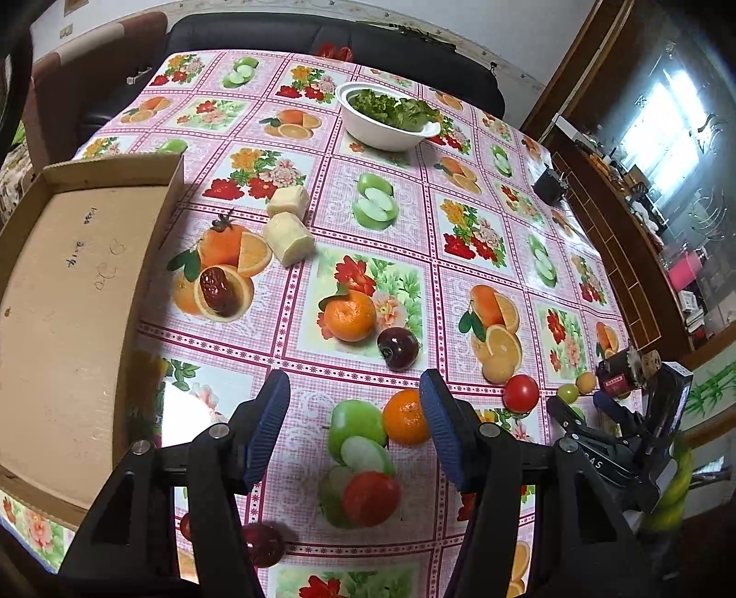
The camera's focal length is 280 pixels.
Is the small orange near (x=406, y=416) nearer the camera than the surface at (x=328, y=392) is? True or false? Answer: True.
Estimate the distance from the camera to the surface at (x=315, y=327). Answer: Around 20.0 cm.
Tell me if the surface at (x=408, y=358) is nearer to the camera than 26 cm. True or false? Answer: True.
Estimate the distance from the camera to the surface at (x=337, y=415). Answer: Around 17.3 cm.
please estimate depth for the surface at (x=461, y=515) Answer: Around 15.0 cm.
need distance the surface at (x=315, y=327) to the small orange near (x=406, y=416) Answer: Around 8.8 cm.
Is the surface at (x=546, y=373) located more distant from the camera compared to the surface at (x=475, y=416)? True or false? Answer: True.
